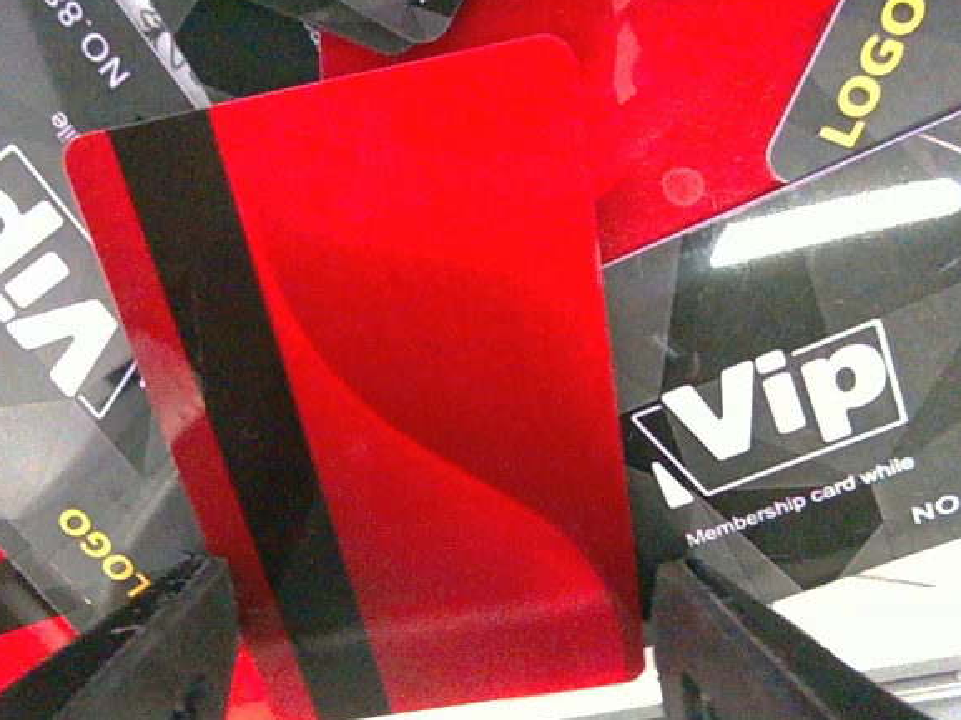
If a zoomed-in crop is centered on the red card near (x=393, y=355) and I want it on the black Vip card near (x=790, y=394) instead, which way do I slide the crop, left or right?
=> right
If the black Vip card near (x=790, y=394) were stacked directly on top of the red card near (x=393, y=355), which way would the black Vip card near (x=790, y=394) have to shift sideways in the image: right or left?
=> left
